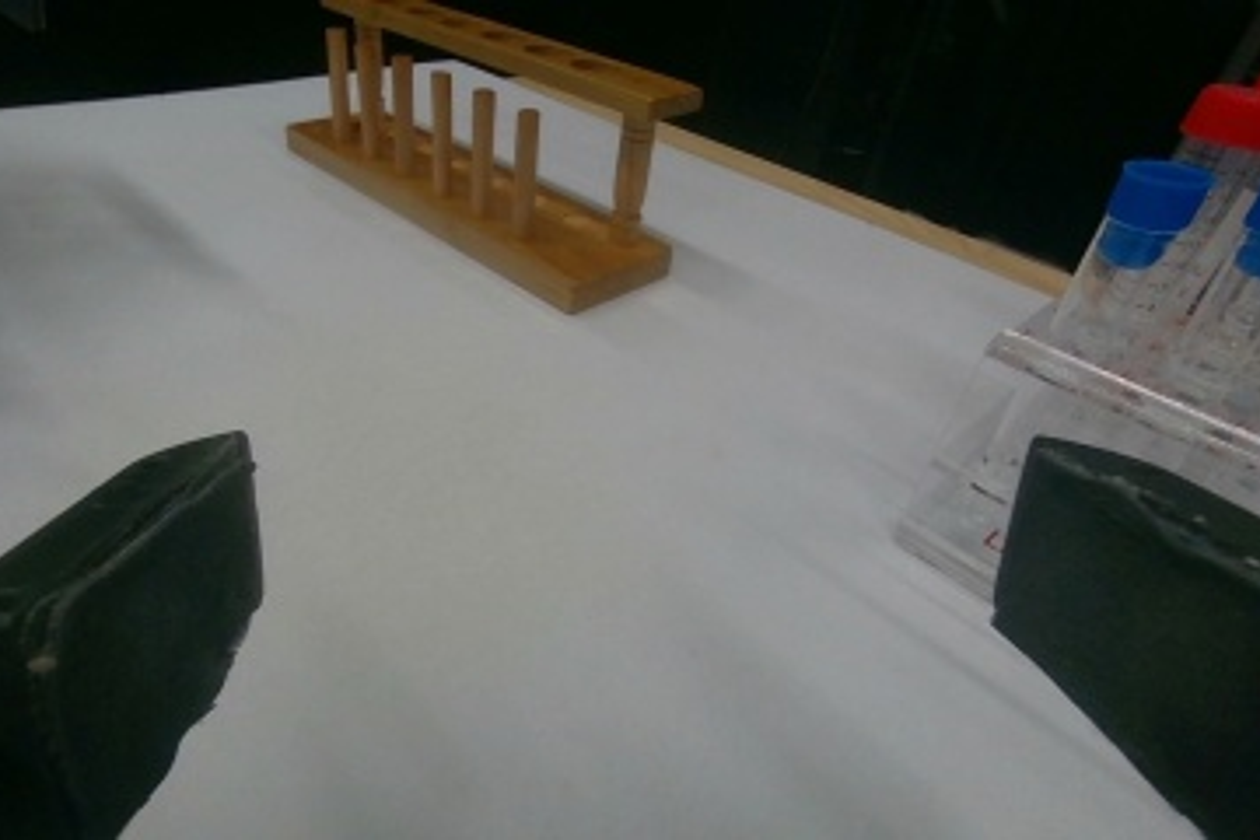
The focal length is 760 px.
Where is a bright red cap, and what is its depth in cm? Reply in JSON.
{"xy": [1237, 117], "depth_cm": 18.2}
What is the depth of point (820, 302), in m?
0.36
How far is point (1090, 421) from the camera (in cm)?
18.2
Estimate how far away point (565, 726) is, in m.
0.17
